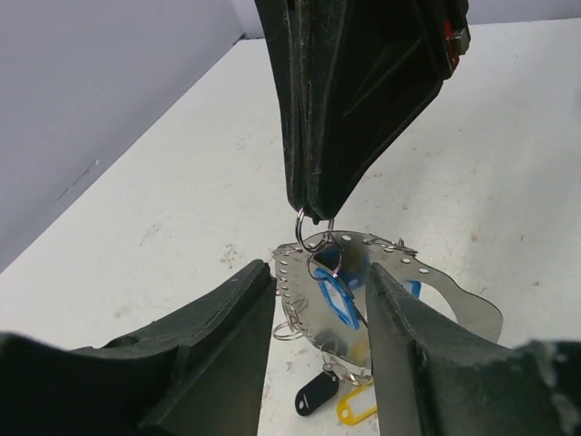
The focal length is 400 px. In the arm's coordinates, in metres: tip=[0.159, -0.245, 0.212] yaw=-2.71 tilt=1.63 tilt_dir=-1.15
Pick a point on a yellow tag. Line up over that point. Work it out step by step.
Yellow tag: at (357, 409)
Going straight down, the gripper lands at: (353, 344)
Offset right in the image ≈ -0.026 m
Offset up in the image ≈ 0.014 m, after correcting for the viewing angle (in raw pixels, the point is below the landing spot)
Image right, in the arm's axes = (cos(yaw), sin(yaw)) = (cos(-2.71), sin(-2.71)) = (-0.908, -0.418)
Image up, in the arm's axes = (-sin(yaw), cos(yaw)) = (0.418, -0.908)
Move = offset right × image right + offset up × image up = -0.026 × (-0.908, -0.418) + 0.014 × (0.418, -0.908) = (0.029, -0.002) m
Target = tip + move = (0.159, -0.245) + (0.029, -0.002) = (0.188, -0.247) m
Length of the move = √(0.029² + (-0.002)²) = 0.029 m
Lined up to begin with (within 0.02 m)? 0.029 ≥ 0.02, so no
